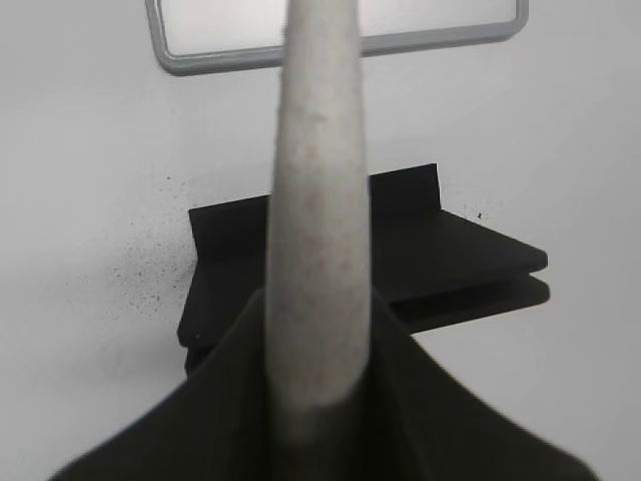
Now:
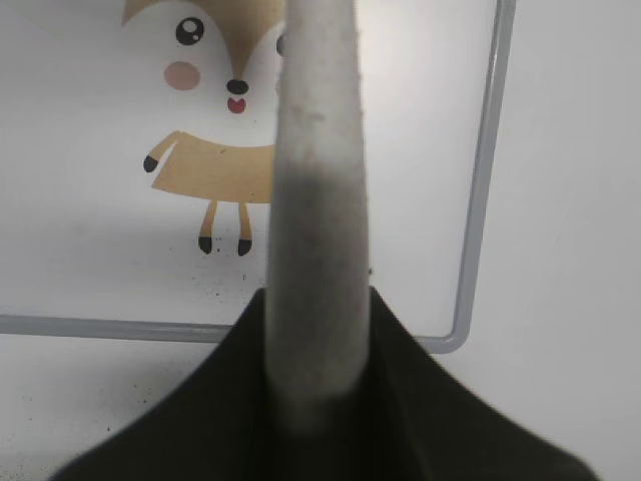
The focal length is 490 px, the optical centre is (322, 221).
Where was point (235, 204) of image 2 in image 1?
out of view
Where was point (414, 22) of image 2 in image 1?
out of view
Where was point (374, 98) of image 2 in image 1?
out of view
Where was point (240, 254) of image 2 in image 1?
out of view
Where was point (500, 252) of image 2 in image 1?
out of view
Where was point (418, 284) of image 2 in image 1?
out of view
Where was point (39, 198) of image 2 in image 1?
out of view
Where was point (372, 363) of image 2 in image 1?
on the gripper
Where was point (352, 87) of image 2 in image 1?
moved
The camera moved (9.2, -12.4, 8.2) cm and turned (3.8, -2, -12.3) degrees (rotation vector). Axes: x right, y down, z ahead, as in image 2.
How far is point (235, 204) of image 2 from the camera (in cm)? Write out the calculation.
Same point in image 1: out of view, so can't triangulate
Estimated depth ≈ 20.5 cm
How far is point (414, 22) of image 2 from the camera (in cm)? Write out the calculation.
Same point in image 1: out of view, so can't triangulate
Estimated depth ≈ 20.0 cm
